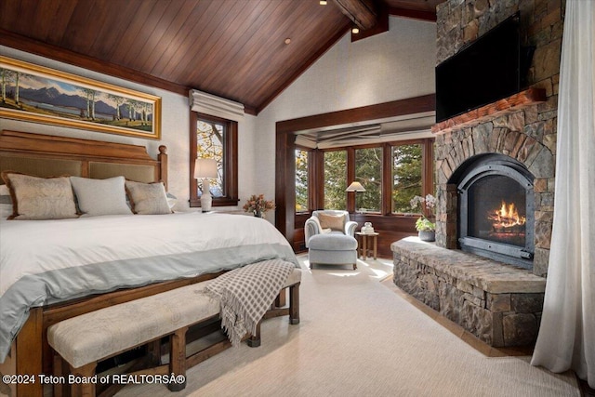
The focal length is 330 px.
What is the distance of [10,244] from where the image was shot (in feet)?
6.04

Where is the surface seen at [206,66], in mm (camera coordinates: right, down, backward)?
(-1301, -1894, -4781)

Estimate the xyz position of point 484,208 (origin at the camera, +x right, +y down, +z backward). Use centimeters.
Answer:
(187, 10, -333)

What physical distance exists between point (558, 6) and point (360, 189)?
4.05m

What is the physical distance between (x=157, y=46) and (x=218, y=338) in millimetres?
3538

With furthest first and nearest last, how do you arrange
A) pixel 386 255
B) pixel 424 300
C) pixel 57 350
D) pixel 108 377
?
pixel 386 255 → pixel 424 300 → pixel 108 377 → pixel 57 350

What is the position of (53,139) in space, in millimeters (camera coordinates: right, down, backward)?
(-2622, -629, -3580)

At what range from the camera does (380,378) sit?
2.02 m

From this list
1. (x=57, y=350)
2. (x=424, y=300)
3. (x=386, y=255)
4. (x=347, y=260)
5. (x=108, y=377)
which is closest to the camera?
(x=57, y=350)

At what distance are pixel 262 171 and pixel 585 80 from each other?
474 cm

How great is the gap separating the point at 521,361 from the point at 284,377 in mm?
1595

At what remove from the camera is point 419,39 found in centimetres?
432

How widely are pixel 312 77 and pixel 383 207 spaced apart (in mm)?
2723

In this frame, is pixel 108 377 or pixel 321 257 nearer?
pixel 108 377

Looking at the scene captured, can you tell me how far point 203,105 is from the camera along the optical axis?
5074 mm

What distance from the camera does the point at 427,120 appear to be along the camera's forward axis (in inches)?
214

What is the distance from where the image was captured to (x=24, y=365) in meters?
1.74

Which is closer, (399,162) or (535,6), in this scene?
(535,6)

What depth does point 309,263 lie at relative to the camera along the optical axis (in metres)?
5.22

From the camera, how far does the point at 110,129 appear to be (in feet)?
13.4

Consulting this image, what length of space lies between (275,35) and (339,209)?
359cm

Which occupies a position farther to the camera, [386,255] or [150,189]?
[386,255]

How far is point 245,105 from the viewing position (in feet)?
19.4
